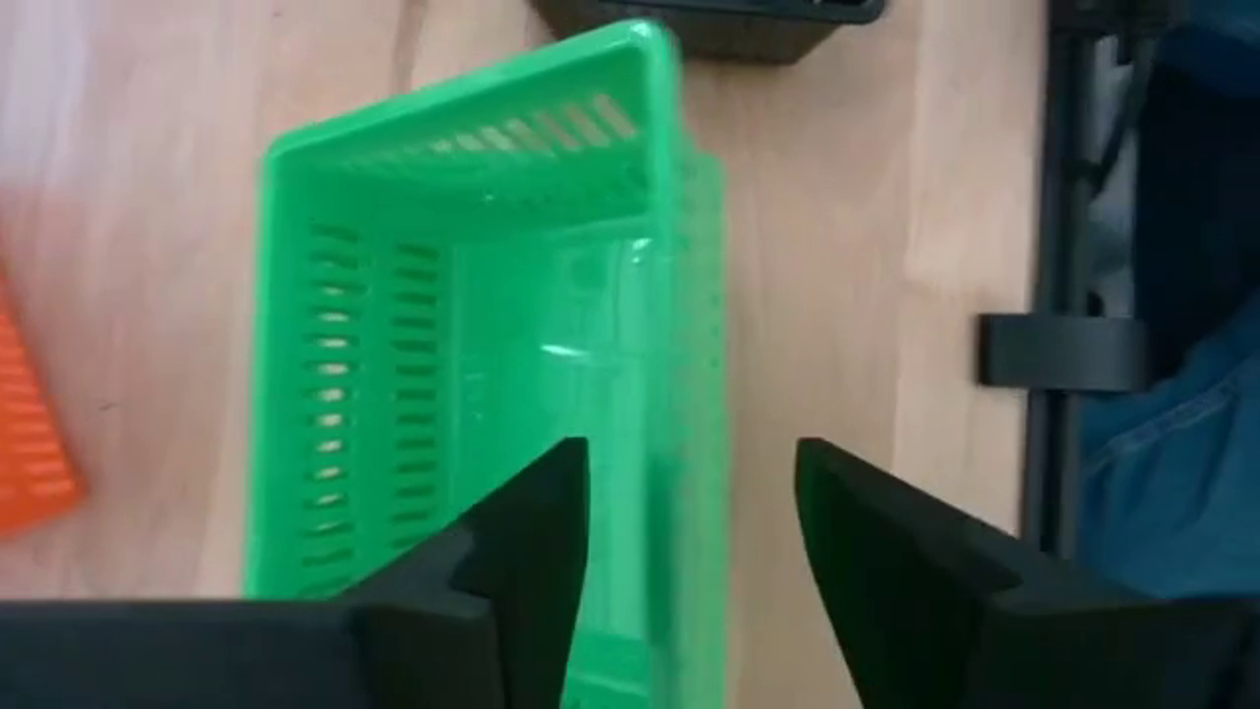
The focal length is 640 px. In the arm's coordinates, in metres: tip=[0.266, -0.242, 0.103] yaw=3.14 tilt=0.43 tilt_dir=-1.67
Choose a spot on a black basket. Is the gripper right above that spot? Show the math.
Black basket: at (737, 40)
Where the gripper would land: (653, 442)
Error right in the picture ≈ 0.027 m
Error up in the picture ≈ 0.127 m
Picture right, in the arm's axes = (cos(yaw), sin(yaw)) = (cos(3.14), sin(3.14)) = (-1.000, 0.002)
Picture up, in the arm's axes = (-sin(yaw), cos(yaw)) = (-0.002, -1.000)
Move = error right × picture right + error up × picture up = 0.027 × (-1.000, 0.002) + 0.127 × (-0.002, -1.000) = (-0.027, -0.127) m
New position = tip + move = (0.266, -0.242) + (-0.027, -0.127) = (0.239, -0.369) m
Length of the move = √((-0.027)² + (-0.127)²) = 0.130 m
Lined up (within 0.02 m)? 0.130 ≥ 0.02, so no
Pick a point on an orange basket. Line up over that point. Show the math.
Orange basket: at (42, 491)
Where the gripper would land: (653, 442)
Error right in the picture ≈ -0.196 m
Error up in the picture ≈ -0.013 m
Picture right, in the arm's axes = (cos(yaw), sin(yaw)) = (cos(3.14), sin(3.14)) = (-1.000, 0.002)
Picture up, in the arm's axes = (-sin(yaw), cos(yaw)) = (-0.002, -1.000)
Move = error right × picture right + error up × picture up = -0.196 × (-1.000, 0.002) + (-0.013) × (-0.002, -1.000) = (0.196, 0.013) m
New position = tip + move = (0.266, -0.242) + (0.196, 0.013) = (0.462, -0.229) m
Length of the move = √(0.196² + 0.013²) = 0.196 m
Lined up before the move (within 0.02 m)? 0.196 ≥ 0.02, so no
